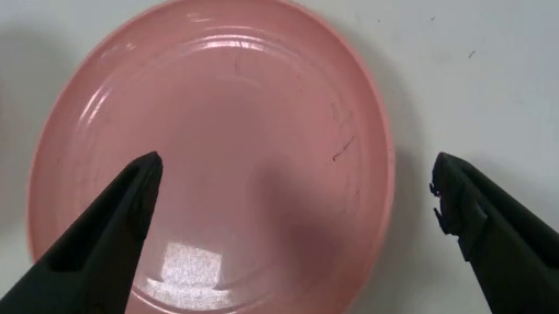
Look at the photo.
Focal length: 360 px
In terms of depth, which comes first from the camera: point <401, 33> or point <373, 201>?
Point <373, 201>
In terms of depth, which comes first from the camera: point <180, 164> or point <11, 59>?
Point <180, 164>
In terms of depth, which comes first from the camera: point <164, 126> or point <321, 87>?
Point <321, 87>
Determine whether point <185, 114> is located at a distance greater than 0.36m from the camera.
No
